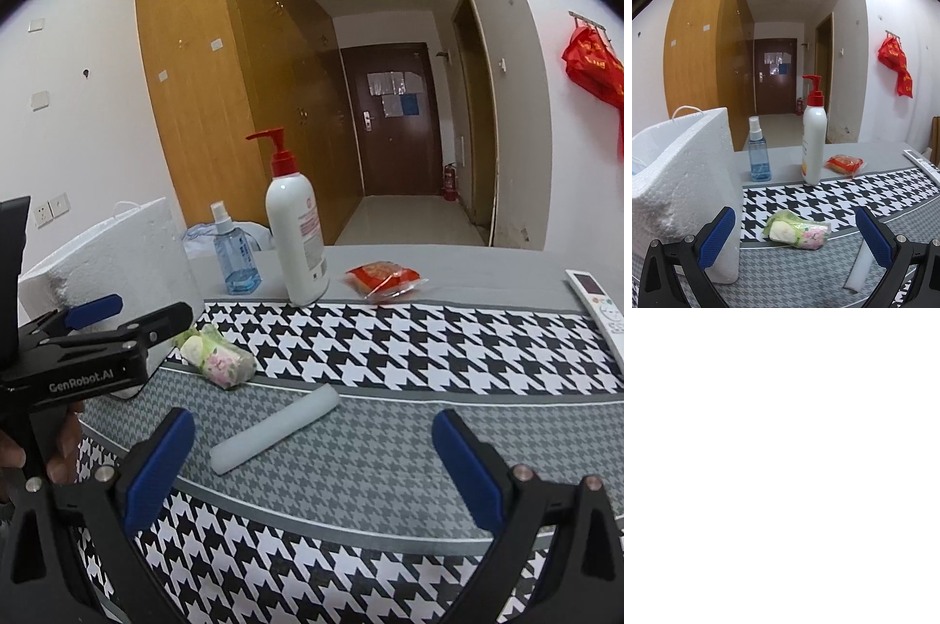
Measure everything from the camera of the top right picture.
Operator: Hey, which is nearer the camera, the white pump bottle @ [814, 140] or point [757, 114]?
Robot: The white pump bottle @ [814, 140].
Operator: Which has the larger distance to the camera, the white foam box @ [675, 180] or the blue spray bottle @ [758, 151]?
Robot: The blue spray bottle.
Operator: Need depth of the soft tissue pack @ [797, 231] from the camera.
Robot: Approx. 16.4 cm.
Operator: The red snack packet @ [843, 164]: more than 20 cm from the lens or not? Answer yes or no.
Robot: Yes.
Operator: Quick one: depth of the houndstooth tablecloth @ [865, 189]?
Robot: Approx. 25.8 cm.
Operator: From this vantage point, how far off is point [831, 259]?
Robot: Approx. 14.7 cm.
